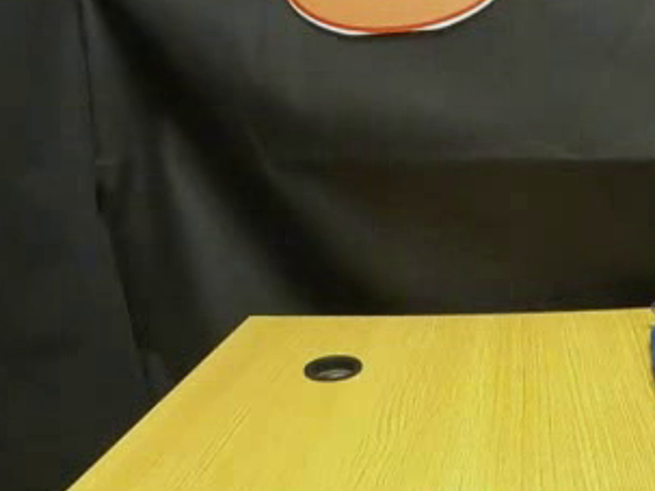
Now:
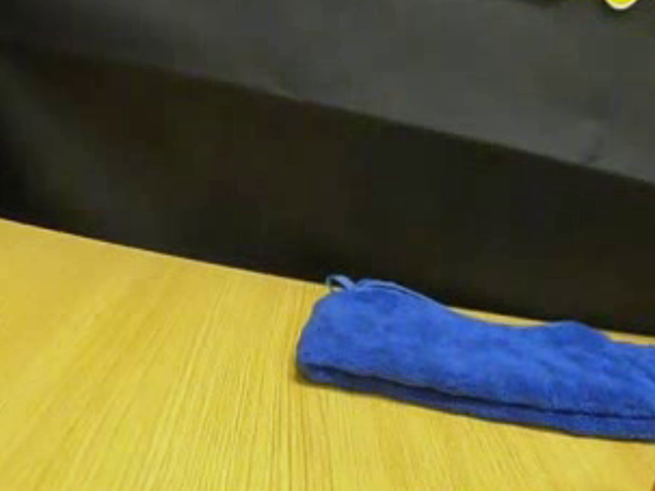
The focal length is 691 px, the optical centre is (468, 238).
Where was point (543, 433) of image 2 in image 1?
out of view
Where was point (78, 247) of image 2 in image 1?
[430, 327]
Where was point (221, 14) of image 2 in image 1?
[495, 96]
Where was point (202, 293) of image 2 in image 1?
[551, 342]
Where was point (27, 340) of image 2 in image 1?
[442, 416]
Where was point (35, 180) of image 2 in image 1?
[364, 277]
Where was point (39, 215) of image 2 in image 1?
[378, 306]
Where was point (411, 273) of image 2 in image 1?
out of view
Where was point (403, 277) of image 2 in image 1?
out of view
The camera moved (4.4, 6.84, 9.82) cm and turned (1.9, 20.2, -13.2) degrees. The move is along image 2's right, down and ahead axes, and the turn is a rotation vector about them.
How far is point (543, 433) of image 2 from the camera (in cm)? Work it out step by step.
In image 1: out of view, so can't triangulate
Estimated depth ~ 42.6 cm
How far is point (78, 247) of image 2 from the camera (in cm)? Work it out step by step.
In image 1: (430, 327)
Lens distortion: too large to triangulate
Estimated depth ~ 54.9 cm
